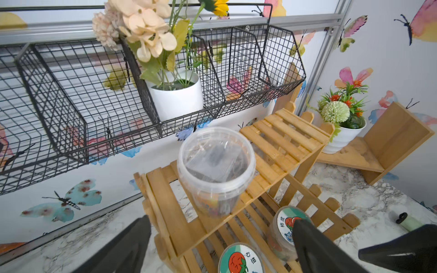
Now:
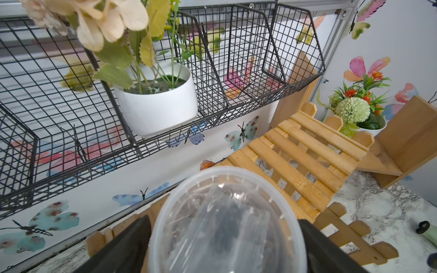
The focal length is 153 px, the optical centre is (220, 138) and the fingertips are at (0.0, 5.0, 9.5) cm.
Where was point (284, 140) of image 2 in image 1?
[268, 128]
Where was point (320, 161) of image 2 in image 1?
[292, 142]
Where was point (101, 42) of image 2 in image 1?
[149, 57]
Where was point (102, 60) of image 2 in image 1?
[144, 66]
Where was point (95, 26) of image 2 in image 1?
[147, 48]
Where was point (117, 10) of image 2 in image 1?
[160, 39]
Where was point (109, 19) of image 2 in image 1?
[156, 45]
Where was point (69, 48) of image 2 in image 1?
[115, 59]
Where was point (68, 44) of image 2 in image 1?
[115, 56]
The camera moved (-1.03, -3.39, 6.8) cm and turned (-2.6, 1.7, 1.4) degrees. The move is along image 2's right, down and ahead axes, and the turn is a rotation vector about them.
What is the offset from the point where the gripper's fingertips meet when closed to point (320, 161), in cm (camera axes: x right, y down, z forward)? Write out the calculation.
Match in image 1: (292, 142)
Lens distortion: small
Corrected for the turn = (292, 142) rotated by (2.6, -1.7, -1.4) degrees = (287, 133)
Parallax in x = 287 - 320 = -33 px
Pixels from centre = 287 - 220 = 67 px
Depth = (focal length · move right - pixels from centre · move ahead) / parallax = (153 · (-1.03) - 67 · 6.8) / (-33) = (-157.59 - 455.6) / (-33) = -613.19 / (-33) = 18.6 cm
Right of the camera ≈ 12.2 cm
Down from the camera ≈ 2.5 cm
From the fingertips = (right, down, depth) - fingertips = (12.2, 2.5, 18.6) - (0.0, 5.0, 9.5) = (12.2, -2.5, 9.1) cm
If I closed now, would that point be between the fingertips? no
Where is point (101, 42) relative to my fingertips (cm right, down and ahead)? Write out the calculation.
Match in image 1: (149, 57)
Lens distortion: small
Corrected for the turn = (149, 57) rotated by (2.6, -1.7, -1.4) degrees = (139, 48)
Parallax in x = 139 - 101 = 38 px
Pixels from centre = 139 - 220 = -81 px
Depth = (focal length · move right - pixels from centre · move ahead) / parallax = (153 · (-1.03) - (-81) · 6.8) / 38 = (-157.59 - (-550.8)) / 38 = 393.21 / 38 = 10.3 cm
Right of the camera ≈ -8.0 cm
Down from the camera ≈ -6.1 cm
From the fingertips = (right, down, depth) - fingertips = (-8.0, -6.1, 10.3) - (0.0, 5.0, 9.5) = (-8.0, -11.1, 0.8) cm
If I closed now, would that point be between the fingertips? no
